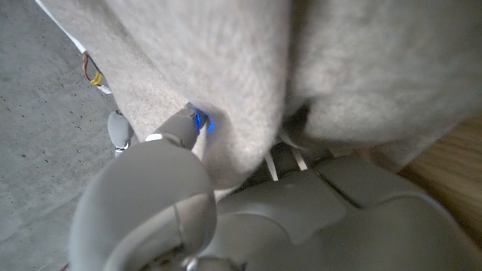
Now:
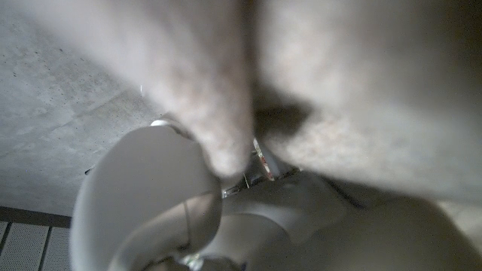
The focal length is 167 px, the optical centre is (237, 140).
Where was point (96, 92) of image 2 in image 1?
[56, 193]
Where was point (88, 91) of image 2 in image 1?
[47, 193]
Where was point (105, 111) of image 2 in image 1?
[65, 212]
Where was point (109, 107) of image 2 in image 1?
[70, 206]
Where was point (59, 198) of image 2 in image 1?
out of view
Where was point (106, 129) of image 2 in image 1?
[62, 235]
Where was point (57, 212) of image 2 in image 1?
out of view
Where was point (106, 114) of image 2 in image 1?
[65, 215]
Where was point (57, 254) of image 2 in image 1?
out of view
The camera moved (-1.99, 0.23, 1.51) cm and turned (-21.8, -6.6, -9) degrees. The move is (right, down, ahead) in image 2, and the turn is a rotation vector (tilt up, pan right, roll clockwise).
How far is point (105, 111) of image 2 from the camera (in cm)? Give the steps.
In image 1: (65, 212)
Lens distortion: small, but non-square pixels can throw off triangulation
Estimated depth ≈ 82.8 cm
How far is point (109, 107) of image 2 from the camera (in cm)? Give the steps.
In image 1: (70, 206)
Lens distortion: small, but non-square pixels can throw off triangulation
Estimated depth ≈ 81.9 cm
